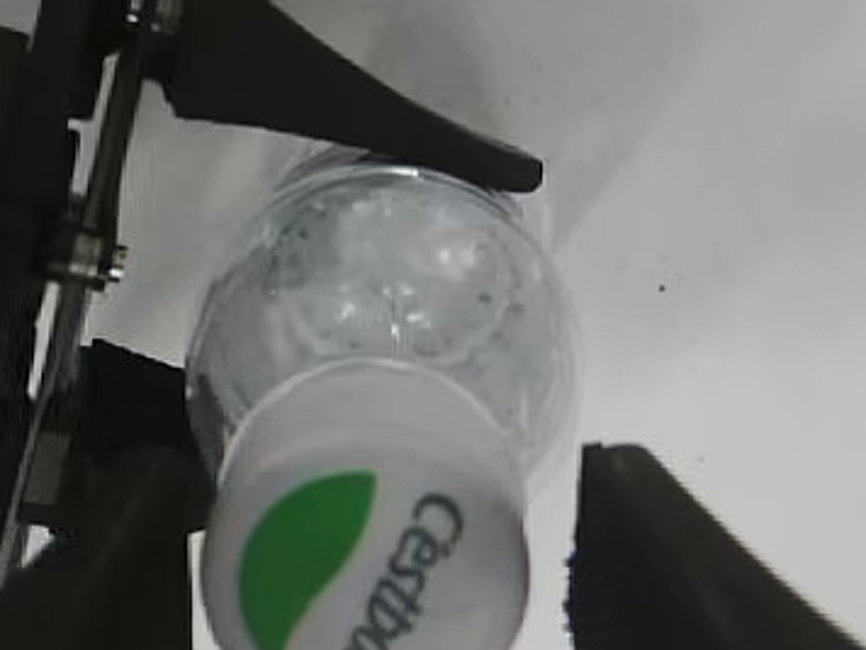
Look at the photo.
What is the fingertip distance to the white cap at 363,575 (m)? Roughly is fine. Number only.
0.01
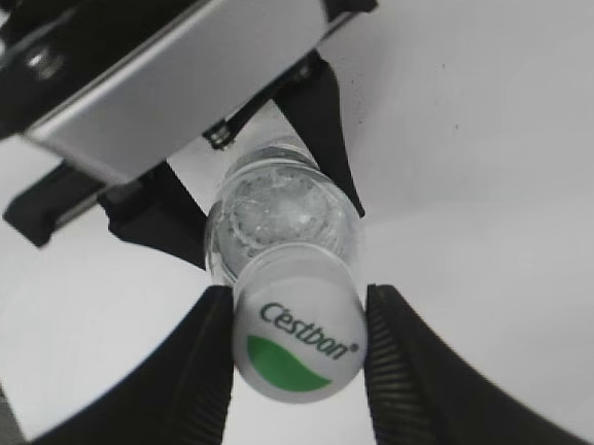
What is the fingertip distance to the white cap at 299,339 (m)? Roughly is fine. Number only.
0.01
